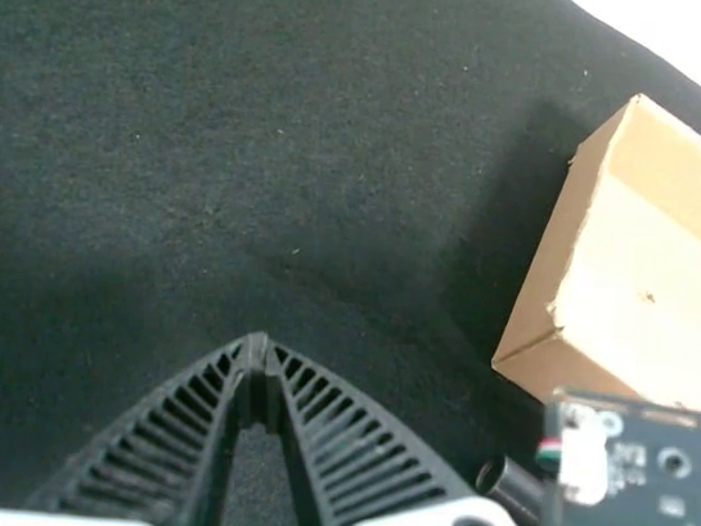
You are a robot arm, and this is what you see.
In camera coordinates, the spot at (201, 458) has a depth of 0.090 m.
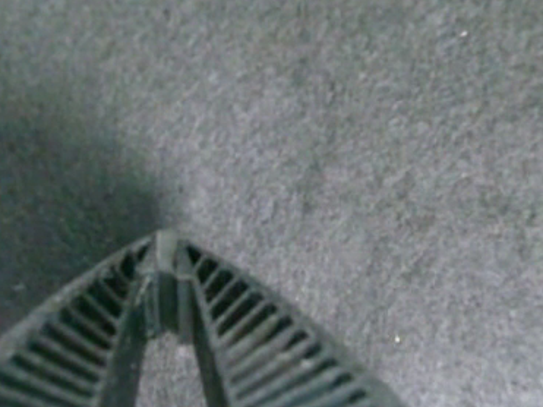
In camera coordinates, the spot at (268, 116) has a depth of 0.154 m.
